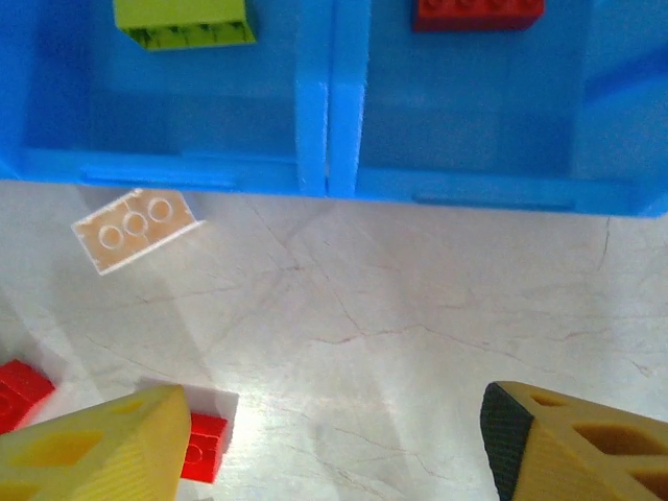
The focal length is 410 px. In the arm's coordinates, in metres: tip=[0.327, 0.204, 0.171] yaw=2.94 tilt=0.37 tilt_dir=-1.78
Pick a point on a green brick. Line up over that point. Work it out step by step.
Green brick: at (183, 23)
Going straight down, the gripper lands at: (333, 288)
Gap right in the image ≈ -0.072 m
Gap up in the image ≈ 0.139 m
Image right, in the arm's axes = (cos(yaw), sin(yaw)) = (cos(2.94), sin(2.94)) = (-0.980, 0.200)
Image up, in the arm's axes = (-sin(yaw), cos(yaw)) = (-0.200, -0.980)
Move = gap right × image right + gap up × image up = -0.072 × (-0.980, 0.200) + 0.139 × (-0.200, -0.980) = (0.043, -0.151) m
Goal = tip + move = (0.327, 0.204) + (0.043, -0.151) = (0.370, 0.053) m
Distance to move = √(0.043² + (-0.151)²) = 0.157 m
Lined up already (within 0.02 m)? 0.157 ≥ 0.02, so no
